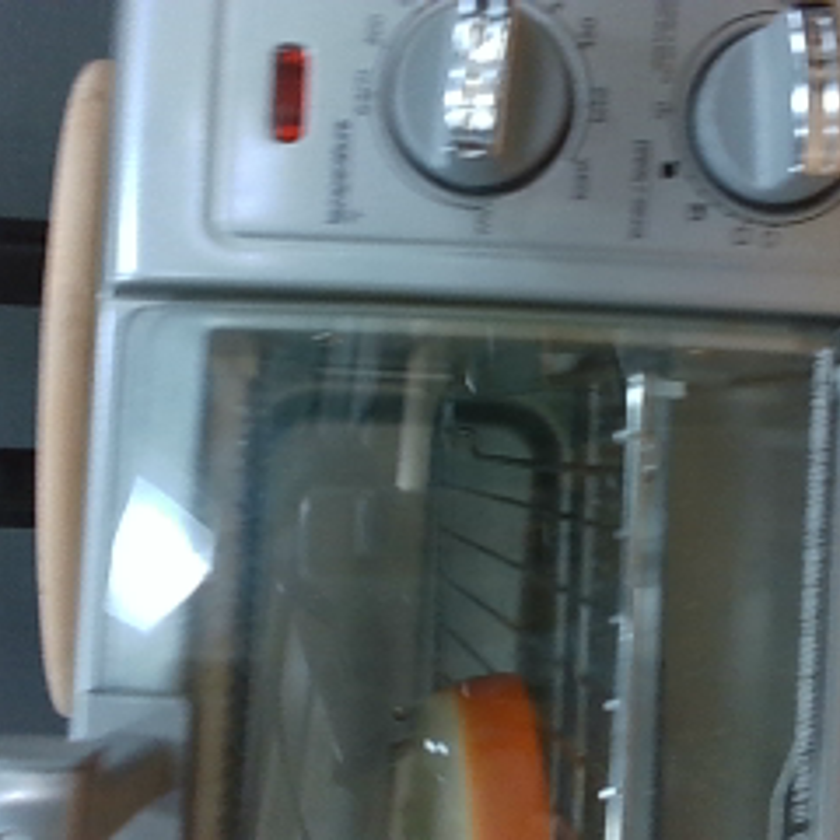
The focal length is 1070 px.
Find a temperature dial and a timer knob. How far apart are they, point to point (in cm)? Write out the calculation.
Temperature dial: at (477, 89), depth ≈ 19.6 cm
Timer knob: at (775, 96), depth ≈ 20.9 cm
Offset in the image plane ≈ 5.8 cm
Depth offset = 20.9 − 19.6 = 1.3 cm
Distance = √(offset in the image plane² + depth offset²) = √(5.8² + 1.3²) = 5.9 cm
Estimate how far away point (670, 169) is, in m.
0.218
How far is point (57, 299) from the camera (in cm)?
28.1
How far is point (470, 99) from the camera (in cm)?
19.7
